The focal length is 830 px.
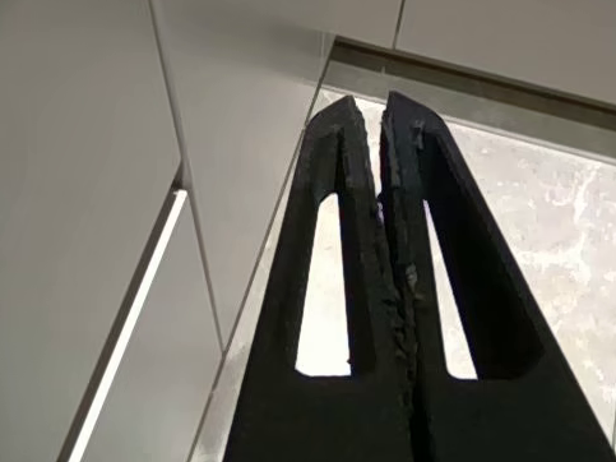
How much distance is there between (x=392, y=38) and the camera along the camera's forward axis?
0.88 metres

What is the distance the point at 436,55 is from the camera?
2.909 feet

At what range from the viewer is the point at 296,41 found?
65.8 cm

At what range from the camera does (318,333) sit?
89.5 centimetres

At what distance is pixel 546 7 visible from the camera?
2.541 ft

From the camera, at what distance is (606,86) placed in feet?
2.81

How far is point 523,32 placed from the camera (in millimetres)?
817

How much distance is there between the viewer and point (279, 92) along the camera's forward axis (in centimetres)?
66.0

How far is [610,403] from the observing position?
86.6 centimetres
